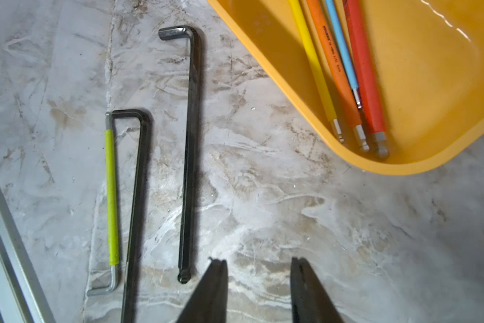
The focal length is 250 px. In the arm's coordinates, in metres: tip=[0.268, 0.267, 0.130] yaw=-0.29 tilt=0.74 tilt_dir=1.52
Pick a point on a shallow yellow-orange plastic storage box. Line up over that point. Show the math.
Shallow yellow-orange plastic storage box: pixel (470, 3)
Spot straight below the gripper: (290, 233)
Offset right in the picture ≈ 0.149 m
Offset up in the picture ≈ 0.168 m
Picture right, in the arm's axes = (cos(yaw), sin(yaw)) = (cos(-0.29), sin(-0.29)) = (0.958, -0.286)
Picture up, in the arm's axes = (-sin(yaw), cos(yaw)) = (0.286, 0.958)
Move = offset right × picture right + offset up × picture up = 0.149 × (0.958, -0.286) + 0.168 × (0.286, 0.958) = (0.191, 0.118) m
New position = tip + move = (0.268, 0.267) + (0.191, 0.118) = (0.459, 0.385) m
Distance to move = √(0.191² + 0.118²) = 0.225 m
Lined up before the move (within 0.02 m)? 0.225 ≥ 0.02, so no
